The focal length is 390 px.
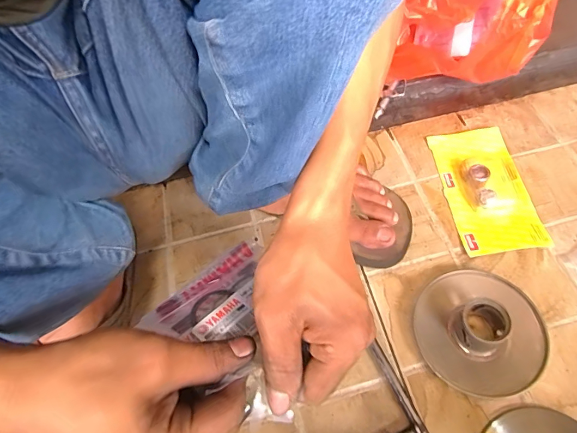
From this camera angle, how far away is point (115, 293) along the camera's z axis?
0.395 metres

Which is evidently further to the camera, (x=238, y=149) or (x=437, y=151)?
(x=437, y=151)

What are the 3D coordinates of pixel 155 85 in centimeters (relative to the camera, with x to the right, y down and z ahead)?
(-8.7, -8.6, 26.6)

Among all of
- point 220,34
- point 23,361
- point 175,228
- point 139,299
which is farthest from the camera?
point 175,228

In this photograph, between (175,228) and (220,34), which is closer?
(220,34)

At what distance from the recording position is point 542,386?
0.332 m

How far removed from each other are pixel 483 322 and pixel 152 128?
1.128 ft

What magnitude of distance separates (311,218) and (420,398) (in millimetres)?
212

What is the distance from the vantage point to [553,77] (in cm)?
54.7

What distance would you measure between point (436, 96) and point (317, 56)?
42.2 cm

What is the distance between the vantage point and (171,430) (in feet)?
0.653

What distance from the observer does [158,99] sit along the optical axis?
0.280m

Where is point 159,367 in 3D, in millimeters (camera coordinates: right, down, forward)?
(-65, 76, 204)

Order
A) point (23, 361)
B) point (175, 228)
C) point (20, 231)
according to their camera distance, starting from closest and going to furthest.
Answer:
point (23, 361)
point (20, 231)
point (175, 228)

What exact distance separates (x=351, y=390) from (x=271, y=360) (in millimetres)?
155

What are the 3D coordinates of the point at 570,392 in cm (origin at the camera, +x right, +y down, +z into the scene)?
(24.7, 15.4, 32.7)

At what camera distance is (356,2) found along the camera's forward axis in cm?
14.6

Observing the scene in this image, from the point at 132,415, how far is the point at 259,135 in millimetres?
174

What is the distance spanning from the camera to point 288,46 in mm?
174

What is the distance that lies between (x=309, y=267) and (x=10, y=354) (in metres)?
0.156

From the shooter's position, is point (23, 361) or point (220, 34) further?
point (23, 361)

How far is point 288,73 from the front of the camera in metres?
0.196

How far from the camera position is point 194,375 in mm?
220
